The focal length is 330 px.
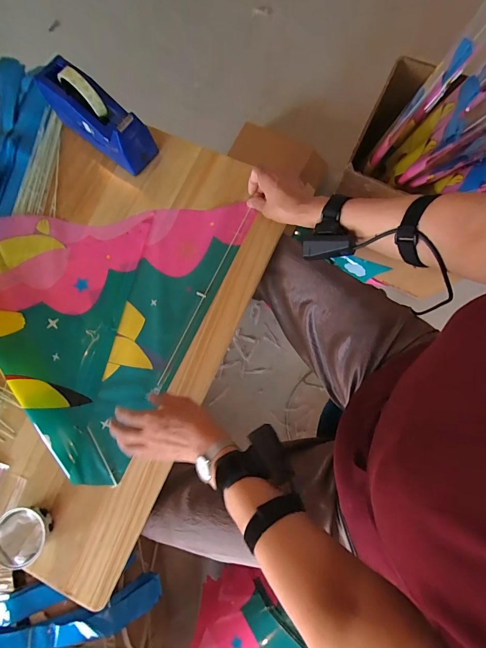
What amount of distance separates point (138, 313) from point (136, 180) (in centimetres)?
26.2

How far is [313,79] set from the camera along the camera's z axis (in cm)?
137.7

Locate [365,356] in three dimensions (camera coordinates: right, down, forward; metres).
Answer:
(0.201, 0.053, 0.534)

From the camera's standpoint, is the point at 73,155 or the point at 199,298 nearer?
the point at 199,298

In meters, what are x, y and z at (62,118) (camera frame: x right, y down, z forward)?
(-0.346, -0.394, 0.624)

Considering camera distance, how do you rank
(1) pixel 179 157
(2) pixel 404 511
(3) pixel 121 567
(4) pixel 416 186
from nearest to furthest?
(2) pixel 404 511
(3) pixel 121 567
(1) pixel 179 157
(4) pixel 416 186

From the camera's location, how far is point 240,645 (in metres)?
0.699

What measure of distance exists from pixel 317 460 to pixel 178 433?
264 millimetres

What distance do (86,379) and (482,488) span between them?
55.2 centimetres

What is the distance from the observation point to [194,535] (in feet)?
1.680

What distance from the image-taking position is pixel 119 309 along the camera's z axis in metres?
0.582

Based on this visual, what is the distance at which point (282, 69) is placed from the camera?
132.3cm

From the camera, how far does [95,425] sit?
54.2cm

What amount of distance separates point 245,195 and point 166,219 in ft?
0.528

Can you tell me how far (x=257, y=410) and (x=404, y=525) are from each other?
870mm

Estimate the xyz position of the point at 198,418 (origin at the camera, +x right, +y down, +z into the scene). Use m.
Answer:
(-0.061, 0.130, 0.450)

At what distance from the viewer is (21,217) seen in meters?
0.610

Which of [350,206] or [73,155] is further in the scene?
[73,155]

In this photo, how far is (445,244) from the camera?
0.373m

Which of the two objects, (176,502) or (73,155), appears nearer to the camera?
(176,502)

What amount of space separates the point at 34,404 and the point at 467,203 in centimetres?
66.9

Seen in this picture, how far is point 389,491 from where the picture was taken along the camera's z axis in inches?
8.64

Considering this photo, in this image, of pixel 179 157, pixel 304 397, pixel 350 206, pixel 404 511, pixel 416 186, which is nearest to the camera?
pixel 404 511
